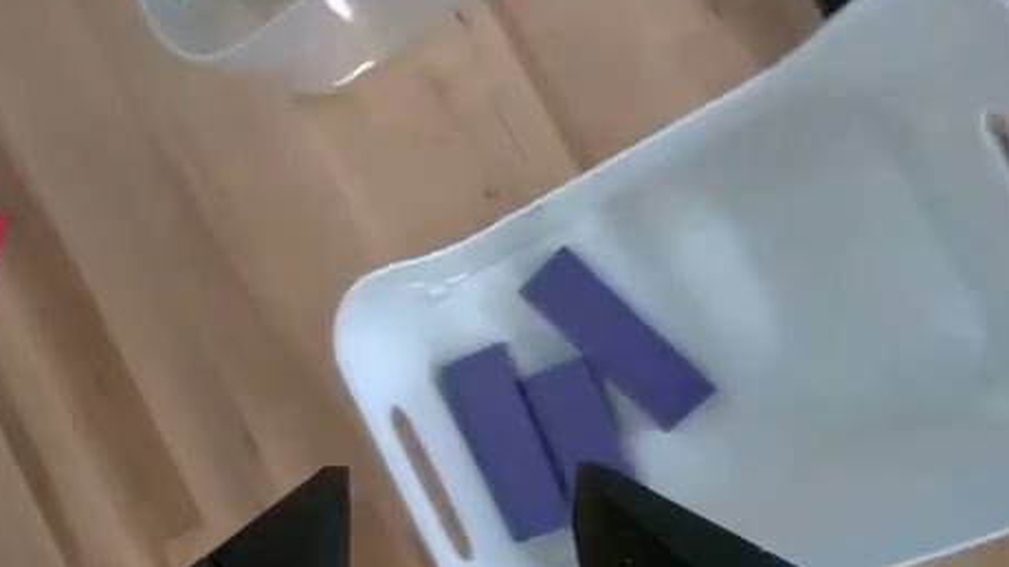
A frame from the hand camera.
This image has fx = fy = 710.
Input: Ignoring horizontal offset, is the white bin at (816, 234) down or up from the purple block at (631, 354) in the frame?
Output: up
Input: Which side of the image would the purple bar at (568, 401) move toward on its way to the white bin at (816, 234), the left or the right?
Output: right
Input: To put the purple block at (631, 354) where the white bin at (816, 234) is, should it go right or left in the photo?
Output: right
